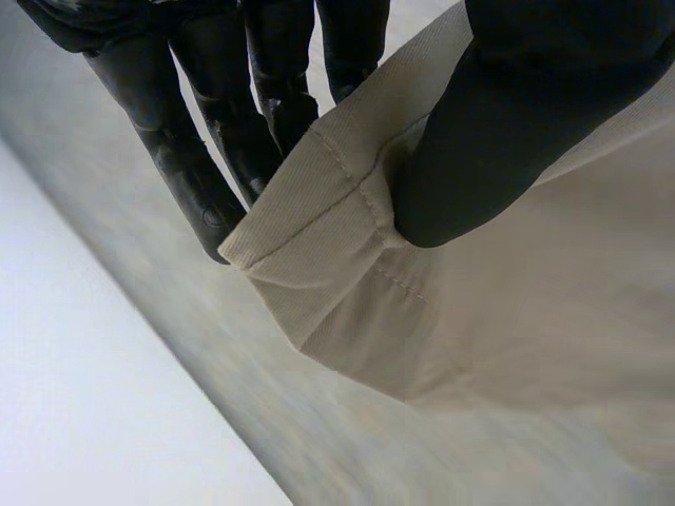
The range from the camera to pixel (64, 425) is 23.3 inches.
The 3D distance between pixel (500, 482) and pixel (434, 421) comes to 4.5 inches.
Measured from the camera, pixel (373, 445) is 24.5 inches away.
In the comparison between pixel (88, 333) and pixel (600, 442), the closer to the camera is pixel (600, 442).
